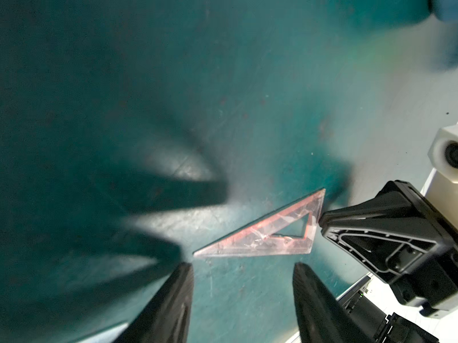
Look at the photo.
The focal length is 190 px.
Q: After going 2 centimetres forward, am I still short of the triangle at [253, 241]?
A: yes
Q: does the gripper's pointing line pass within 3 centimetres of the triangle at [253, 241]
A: yes
